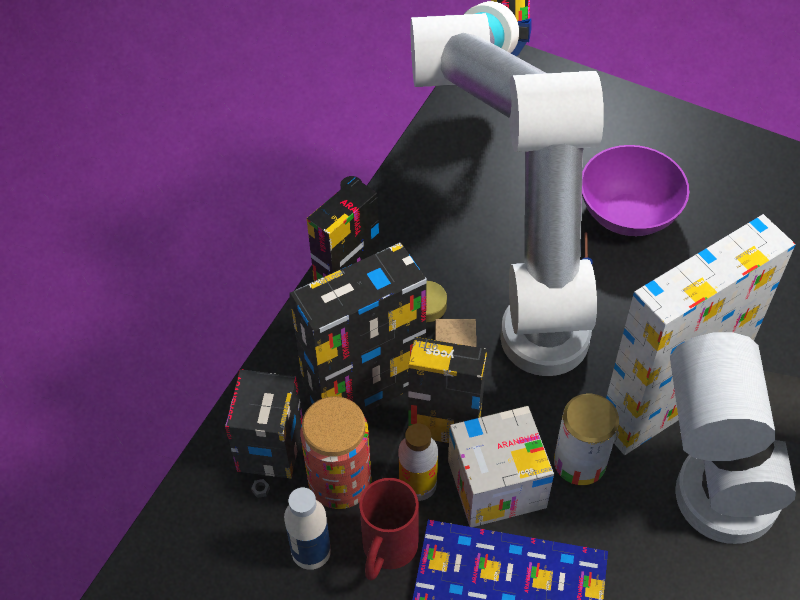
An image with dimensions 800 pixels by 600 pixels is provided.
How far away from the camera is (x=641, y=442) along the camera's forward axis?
1539 mm

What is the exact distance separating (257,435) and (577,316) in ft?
1.383

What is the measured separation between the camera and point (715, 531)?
1.450m

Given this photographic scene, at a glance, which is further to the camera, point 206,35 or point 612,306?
point 206,35

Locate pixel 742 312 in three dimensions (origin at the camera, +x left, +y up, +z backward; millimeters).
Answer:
(-396, -14, -1405)

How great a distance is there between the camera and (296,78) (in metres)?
2.815

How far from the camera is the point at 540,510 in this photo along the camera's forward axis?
149.6 centimetres

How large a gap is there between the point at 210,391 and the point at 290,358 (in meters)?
0.764

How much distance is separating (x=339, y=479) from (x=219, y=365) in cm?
99.9

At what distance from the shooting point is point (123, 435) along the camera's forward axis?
229.5 cm

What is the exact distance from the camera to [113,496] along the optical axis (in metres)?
2.225

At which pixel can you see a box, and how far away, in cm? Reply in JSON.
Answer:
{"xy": [344, 229], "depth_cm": 154.4}

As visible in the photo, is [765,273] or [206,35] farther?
[206,35]

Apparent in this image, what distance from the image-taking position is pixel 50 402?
233.7cm

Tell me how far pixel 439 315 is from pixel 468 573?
14.61 inches

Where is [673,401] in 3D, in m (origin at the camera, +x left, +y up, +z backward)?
(-0.336, -0.125, -1.495)

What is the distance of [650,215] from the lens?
5.734 feet

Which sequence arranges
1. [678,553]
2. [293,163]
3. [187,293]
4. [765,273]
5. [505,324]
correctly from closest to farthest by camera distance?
[765,273]
[678,553]
[505,324]
[187,293]
[293,163]
